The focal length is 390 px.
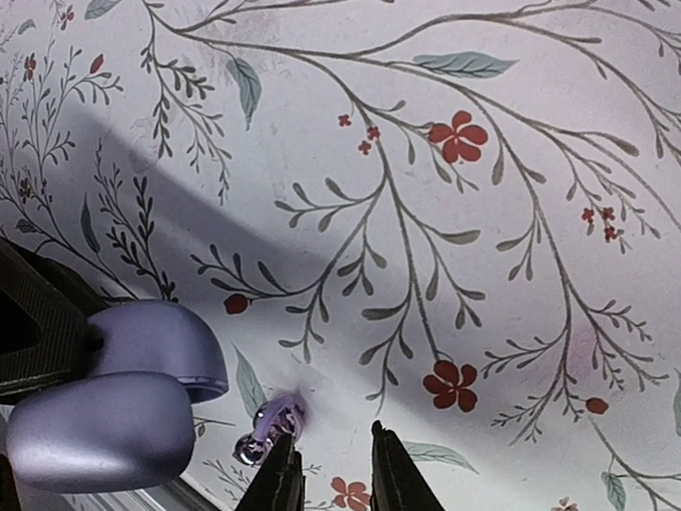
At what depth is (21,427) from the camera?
0.206 feet

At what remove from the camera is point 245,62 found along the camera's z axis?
0.120m

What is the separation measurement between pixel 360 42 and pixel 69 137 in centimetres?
15.0

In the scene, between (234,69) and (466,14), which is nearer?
(466,14)

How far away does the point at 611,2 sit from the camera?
0.259 feet

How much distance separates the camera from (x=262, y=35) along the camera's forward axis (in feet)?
0.381

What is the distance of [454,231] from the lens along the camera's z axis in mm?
107

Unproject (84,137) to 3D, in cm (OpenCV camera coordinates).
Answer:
(-12.1, -5.5, 15.3)

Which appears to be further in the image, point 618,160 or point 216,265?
point 216,265

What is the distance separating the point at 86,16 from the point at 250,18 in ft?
0.359

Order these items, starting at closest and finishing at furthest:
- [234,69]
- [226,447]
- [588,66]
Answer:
1. [588,66]
2. [234,69]
3. [226,447]

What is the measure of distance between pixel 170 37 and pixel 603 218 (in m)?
0.164

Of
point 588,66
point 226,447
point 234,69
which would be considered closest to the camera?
point 588,66

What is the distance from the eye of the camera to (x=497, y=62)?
95 millimetres

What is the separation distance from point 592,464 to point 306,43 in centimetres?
16.8

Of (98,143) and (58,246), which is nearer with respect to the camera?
(98,143)

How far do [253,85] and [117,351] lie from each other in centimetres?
9.2

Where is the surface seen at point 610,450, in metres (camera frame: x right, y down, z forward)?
(0.090, 0.065, 0.098)

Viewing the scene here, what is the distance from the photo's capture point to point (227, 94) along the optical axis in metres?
0.124

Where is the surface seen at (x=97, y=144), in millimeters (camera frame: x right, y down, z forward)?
(-111, -50, 150)

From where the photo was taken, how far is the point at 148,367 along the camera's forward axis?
86 millimetres

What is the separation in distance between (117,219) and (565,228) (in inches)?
6.59

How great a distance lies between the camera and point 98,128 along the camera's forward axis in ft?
0.487
